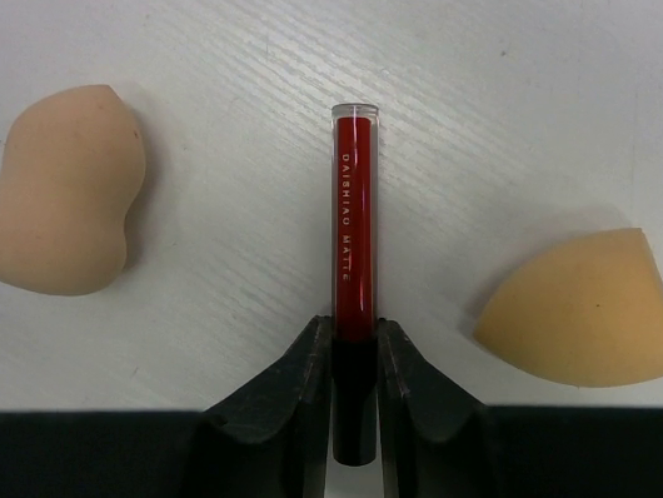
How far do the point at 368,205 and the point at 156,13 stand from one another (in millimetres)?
82

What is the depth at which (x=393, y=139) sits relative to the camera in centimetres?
14.2

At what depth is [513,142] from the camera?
0.140 meters

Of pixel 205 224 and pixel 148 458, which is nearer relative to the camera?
pixel 148 458

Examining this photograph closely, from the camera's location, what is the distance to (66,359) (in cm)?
15.6

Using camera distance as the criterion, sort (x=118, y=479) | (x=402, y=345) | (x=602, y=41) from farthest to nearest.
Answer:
(x=602, y=41), (x=402, y=345), (x=118, y=479)

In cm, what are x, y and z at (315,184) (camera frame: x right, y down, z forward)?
(-0.4, -1.9, 14.5)

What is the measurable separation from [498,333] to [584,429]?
9.9 centimetres

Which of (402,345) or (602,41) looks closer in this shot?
(402,345)

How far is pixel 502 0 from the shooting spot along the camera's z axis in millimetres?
137

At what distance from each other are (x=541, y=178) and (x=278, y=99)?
7.9cm

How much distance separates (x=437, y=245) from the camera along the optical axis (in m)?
0.144

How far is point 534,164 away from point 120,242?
0.118 m

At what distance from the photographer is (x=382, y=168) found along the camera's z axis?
0.143 m

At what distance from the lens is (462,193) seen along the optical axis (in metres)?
0.142

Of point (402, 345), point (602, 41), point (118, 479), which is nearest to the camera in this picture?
point (118, 479)

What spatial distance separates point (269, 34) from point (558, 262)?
100 mm

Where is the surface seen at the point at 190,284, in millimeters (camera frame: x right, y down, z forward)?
(-42, 11, 151)

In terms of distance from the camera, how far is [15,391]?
15.8cm

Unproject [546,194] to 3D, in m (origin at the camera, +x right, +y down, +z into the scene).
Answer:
(0.062, -0.016, 0.140)

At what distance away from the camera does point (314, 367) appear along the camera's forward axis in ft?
0.337

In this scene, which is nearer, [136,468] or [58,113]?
[136,468]

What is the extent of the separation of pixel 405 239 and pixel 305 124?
0.044 m
